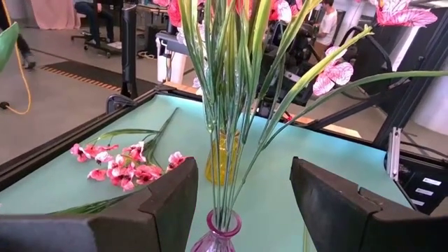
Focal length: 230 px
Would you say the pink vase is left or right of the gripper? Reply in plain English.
It's left for the pink vase.
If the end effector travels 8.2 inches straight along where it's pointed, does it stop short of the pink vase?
No.
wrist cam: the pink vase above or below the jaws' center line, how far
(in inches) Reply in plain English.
Shift 6 inches down to line up.
